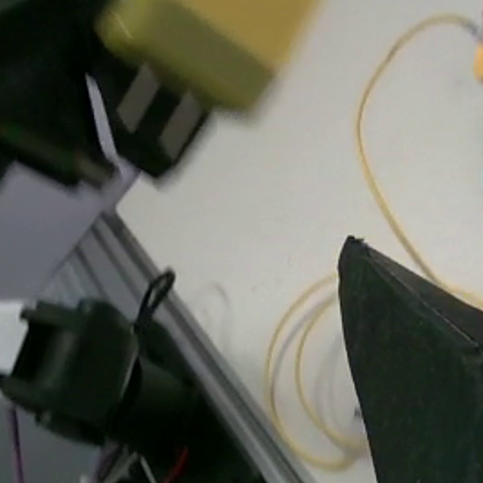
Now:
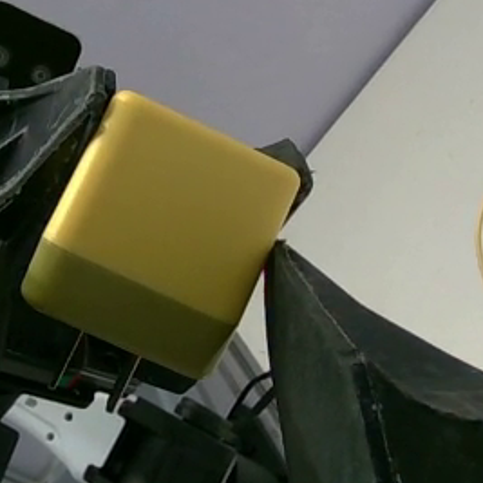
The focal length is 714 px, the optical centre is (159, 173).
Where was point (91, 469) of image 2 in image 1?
[1, 377]
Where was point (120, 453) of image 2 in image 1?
[28, 355]
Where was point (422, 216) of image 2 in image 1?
[318, 128]
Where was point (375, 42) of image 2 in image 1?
out of view
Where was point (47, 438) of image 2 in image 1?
out of view
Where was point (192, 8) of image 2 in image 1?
out of view
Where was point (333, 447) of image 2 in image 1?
on the gripper
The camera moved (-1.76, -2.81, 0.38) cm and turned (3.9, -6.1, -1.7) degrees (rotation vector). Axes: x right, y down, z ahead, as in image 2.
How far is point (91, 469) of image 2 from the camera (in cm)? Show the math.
Match in image 1: (1, 377)
Lens distortion: small
With the camera's turn undone = (1, 377) rotated by (-3.9, 6.1, 1.7) degrees = (70, 423)
Disparity in y = 423 − 469 = -46 px
Pixels from centre = 423 − 173 = 250 px
Depth = (focal length × move down − pixels from centre × move ahead) ÷ disparity = (714 × (-2.81) − 250 × 0.38) ÷ (-46) = (-2006.34 − 95) ÷ (-46) = -2101.34 ÷ (-46) = 45.7 cm
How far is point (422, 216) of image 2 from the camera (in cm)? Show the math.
Match in image 1: (318, 128)
Lens distortion: small
With the camera's turn undone = (318, 128) rotated by (-3.9, 6.1, 1.7) degrees = (400, 182)
Disparity in y = 182 − 216 = -34 px
Pixels from centre = 182 − 173 = 9 px
Depth = (focal length × move down − pixels from centre × move ahead) ÷ disparity = (714 × (-2.81) − 9 × 0.38) ÷ (-34) = (-2006.34 − 3.42) ÷ (-34) = -2009.76 ÷ (-34) = 59.1 cm
